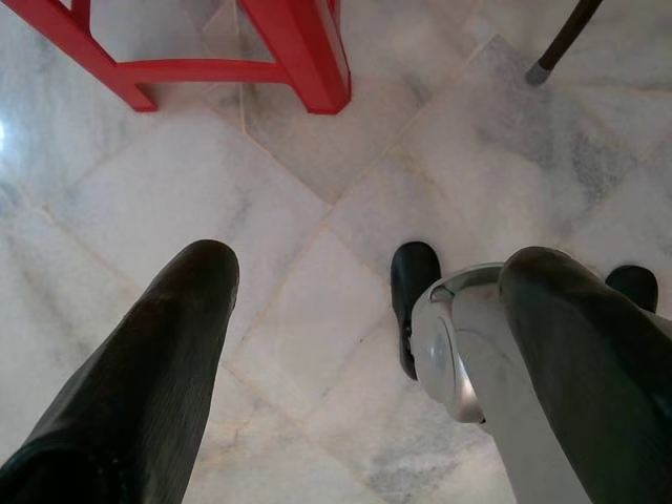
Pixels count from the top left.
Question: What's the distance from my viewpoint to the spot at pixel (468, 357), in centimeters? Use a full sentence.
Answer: The range from the camera to the spot at pixel (468, 357) is 22.4 centimeters.

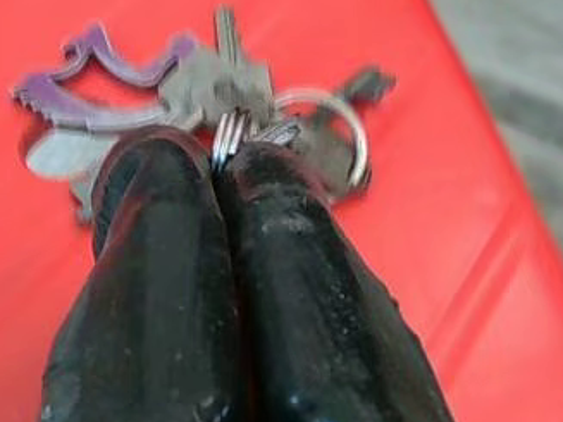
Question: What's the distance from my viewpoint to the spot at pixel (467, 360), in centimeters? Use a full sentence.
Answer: The range from the camera to the spot at pixel (467, 360) is 17.4 centimeters.

